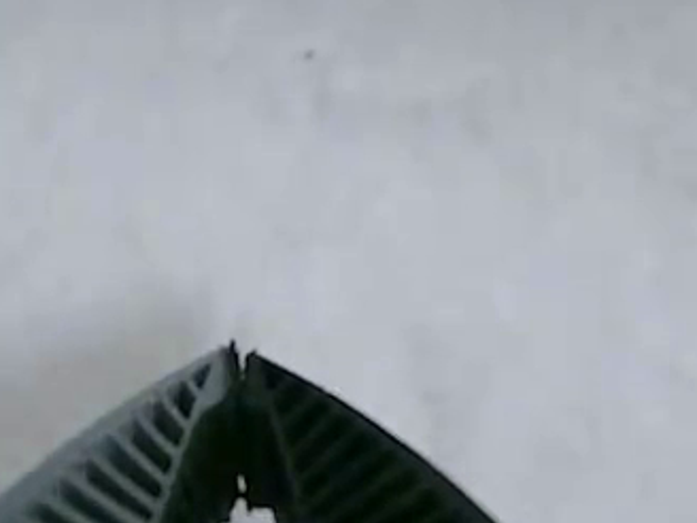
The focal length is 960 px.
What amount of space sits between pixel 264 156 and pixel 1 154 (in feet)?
0.14

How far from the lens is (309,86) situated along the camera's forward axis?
147 mm

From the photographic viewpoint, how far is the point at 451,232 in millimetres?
143

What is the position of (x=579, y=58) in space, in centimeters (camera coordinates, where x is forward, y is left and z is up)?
(14.5, -3.5, 3.1)

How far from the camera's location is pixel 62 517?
0.314 ft

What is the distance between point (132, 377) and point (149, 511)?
0.05 meters

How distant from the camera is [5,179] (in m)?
0.15

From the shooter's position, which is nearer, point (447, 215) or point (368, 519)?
point (368, 519)

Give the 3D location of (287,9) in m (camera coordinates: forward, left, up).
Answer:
(0.149, 0.010, 0.040)

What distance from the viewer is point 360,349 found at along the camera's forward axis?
142 millimetres

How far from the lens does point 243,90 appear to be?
0.484 ft

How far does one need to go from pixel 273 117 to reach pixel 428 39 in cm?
2.7

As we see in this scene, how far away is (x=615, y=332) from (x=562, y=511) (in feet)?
0.09

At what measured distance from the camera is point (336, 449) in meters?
0.11

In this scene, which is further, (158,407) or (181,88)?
(181,88)

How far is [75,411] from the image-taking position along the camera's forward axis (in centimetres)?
14.3

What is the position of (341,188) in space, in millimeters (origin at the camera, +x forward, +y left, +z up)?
(145, 1, 11)

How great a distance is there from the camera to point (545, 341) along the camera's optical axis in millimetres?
141

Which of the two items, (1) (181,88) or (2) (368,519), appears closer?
(2) (368,519)
